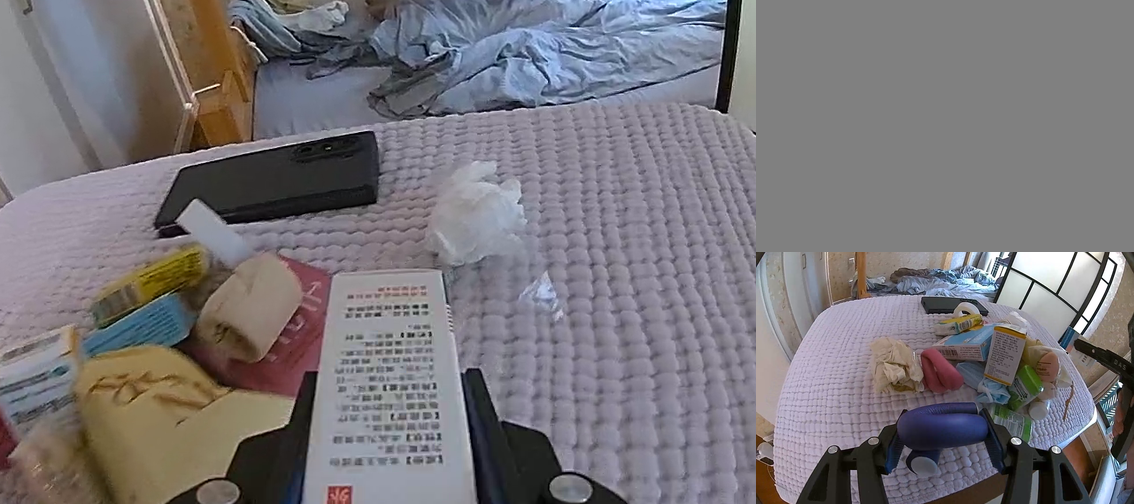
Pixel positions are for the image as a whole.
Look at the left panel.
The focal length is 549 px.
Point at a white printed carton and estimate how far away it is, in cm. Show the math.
Location: (390, 418)
Endpoints: (308, 441), (470, 441)
Size in pixels = 470 - 308 = 162 px
True size ≈ 2.8 cm
Depth = focal length × true size / size in pixels = 549 × 2.8 / 162 = 9.5 cm
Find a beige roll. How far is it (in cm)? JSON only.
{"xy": [248, 317], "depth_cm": 23.1}
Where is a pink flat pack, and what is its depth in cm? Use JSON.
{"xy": [293, 330], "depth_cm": 25.6}
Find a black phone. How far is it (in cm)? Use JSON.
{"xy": [275, 187], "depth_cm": 36.0}
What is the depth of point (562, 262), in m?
0.29
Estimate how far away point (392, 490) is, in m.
0.08
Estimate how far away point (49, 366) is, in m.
0.17
